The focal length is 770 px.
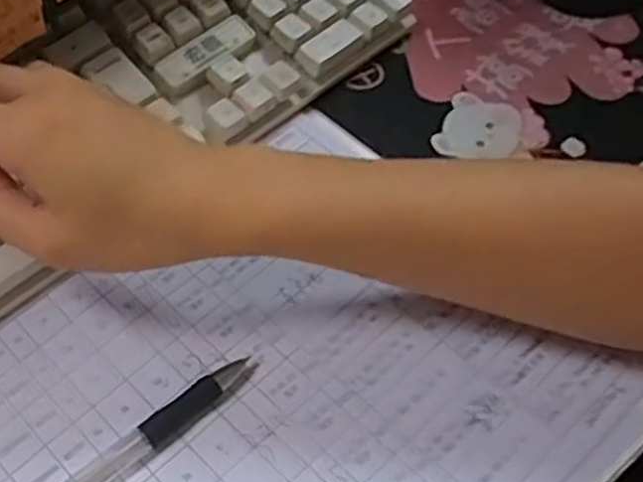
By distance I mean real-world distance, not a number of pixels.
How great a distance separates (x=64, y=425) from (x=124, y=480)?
3.6cm

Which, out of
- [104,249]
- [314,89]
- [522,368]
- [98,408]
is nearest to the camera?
[104,249]

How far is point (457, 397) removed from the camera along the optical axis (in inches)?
13.25

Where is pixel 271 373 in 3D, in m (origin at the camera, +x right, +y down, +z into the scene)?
(-0.023, 0.057, 0.331)

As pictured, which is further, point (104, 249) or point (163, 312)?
point (163, 312)

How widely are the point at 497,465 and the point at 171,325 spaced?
144 mm

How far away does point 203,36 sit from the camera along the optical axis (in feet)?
1.329

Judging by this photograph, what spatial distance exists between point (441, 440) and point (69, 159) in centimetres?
18.6

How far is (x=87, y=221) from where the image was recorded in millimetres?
273

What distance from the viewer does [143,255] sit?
0.281m

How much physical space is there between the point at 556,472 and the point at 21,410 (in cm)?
21.6

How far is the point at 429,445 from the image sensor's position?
322mm

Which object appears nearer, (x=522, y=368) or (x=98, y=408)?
(x=98, y=408)

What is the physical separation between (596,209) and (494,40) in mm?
183

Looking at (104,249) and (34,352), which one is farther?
(34,352)

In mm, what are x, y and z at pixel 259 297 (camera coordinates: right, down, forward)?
(-30, 27, 354)

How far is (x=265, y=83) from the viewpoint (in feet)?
1.288

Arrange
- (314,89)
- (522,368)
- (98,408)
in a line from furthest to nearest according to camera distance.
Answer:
(314,89)
(522,368)
(98,408)

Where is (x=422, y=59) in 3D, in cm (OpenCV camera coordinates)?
(5.0, -9.8, 44.8)

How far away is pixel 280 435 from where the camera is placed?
314 mm

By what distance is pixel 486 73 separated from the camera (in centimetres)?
44.4

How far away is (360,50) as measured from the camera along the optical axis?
0.427 metres

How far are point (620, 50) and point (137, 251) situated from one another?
0.301 meters
